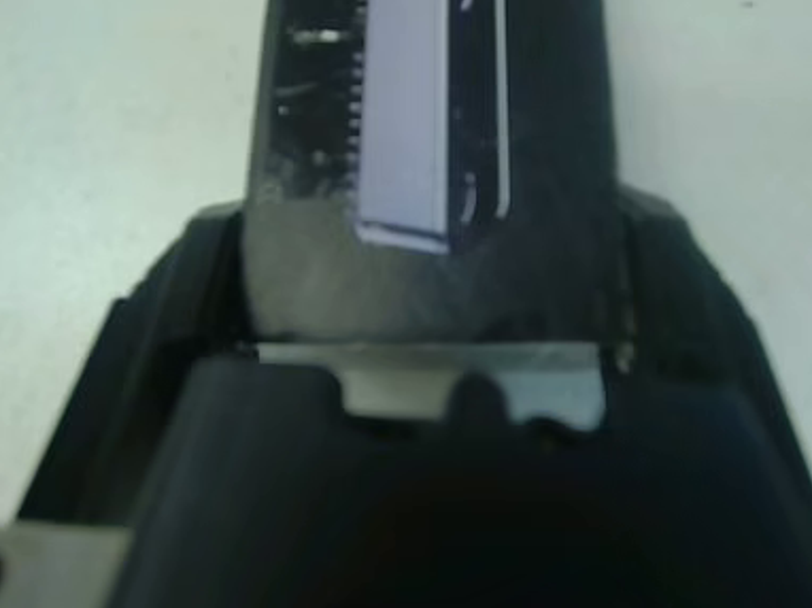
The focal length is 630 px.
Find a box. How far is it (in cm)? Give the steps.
Location: (432, 190)
Edges: (264, 48), (604, 48)
Size in pixels = 604 - 264 = 340 px
True size ≈ 5.4 cm
Depth = focal length * true size / size in pixels = 630 * 5.4 / 340 = 10.0 cm
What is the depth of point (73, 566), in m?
0.05
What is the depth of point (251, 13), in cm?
14.5
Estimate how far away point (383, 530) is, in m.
0.05
